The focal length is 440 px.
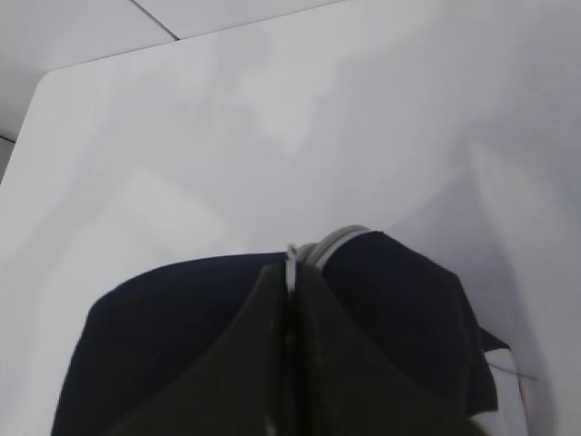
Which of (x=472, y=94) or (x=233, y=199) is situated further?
(x=233, y=199)

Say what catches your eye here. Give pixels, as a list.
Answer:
- thin metal ring [292,259]

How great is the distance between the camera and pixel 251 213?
37.9 cm

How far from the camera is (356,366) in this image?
0.073m

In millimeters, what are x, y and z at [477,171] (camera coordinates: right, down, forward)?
(122, -20, 296)

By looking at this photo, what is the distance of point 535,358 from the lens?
0.822 ft

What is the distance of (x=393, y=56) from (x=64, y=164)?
0.411 meters

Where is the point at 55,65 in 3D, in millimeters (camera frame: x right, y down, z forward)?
(-327, -188, 622)

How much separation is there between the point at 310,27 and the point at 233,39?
0.296ft

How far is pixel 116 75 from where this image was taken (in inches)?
21.49

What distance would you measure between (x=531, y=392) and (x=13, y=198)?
607 mm

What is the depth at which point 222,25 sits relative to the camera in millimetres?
467

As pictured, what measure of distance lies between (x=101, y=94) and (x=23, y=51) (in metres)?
0.146

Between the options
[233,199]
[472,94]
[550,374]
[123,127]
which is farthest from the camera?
[123,127]

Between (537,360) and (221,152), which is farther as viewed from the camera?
(221,152)

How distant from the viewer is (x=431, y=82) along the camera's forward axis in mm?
332

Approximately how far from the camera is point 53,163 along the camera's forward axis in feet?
1.837

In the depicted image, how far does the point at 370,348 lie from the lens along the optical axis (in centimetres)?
7.9
